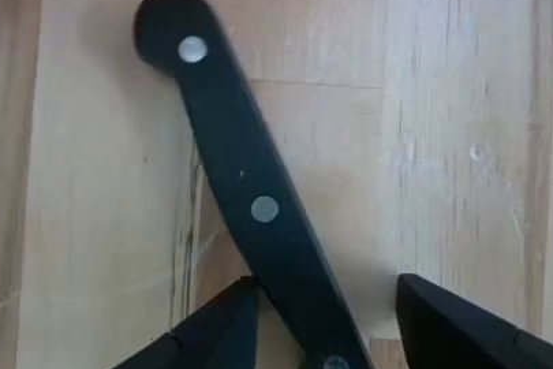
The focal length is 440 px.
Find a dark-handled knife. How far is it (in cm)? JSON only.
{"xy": [182, 44], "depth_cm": 9.1}
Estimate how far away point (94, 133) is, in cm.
9.9
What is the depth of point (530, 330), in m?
0.11
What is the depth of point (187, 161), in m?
0.10
